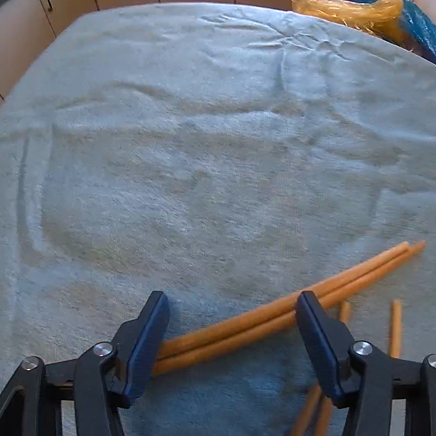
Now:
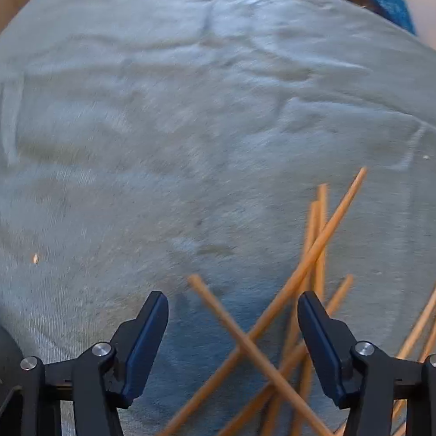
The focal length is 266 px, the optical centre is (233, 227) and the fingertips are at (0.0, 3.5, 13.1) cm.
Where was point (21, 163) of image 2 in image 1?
[49, 253]
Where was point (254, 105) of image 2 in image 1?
[347, 201]
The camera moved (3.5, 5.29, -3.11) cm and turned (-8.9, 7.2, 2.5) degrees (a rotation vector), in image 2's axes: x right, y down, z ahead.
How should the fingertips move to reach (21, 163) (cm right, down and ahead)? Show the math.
In image 1: (49, 253)
Lens distortion: too large to triangulate
Depth by eye ≈ 15.9 cm
Right of the camera ≈ -17.2 cm
Down from the camera ≈ -5.2 cm
From the fingertips = (right, down, depth) − fingertips = (-17.2, -5.2, 15.9) − (0.0, 3.5, 13.1) = (-17.2, -8.7, 2.8) cm
Would closing now pinch that exact spot? no
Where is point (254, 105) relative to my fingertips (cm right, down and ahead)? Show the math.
In image 1: (347, 201)
Lens distortion: too large to triangulate
Depth by eye ≈ 19.6 cm
Right of the camera ≈ 1.7 cm
Down from the camera ≈ -9.8 cm
From the fingertips = (right, down, depth) − fingertips = (1.7, -9.8, 19.6) − (0.0, 3.5, 13.1) = (1.7, -13.3, 6.5) cm
Would closing now pinch that exact spot? no
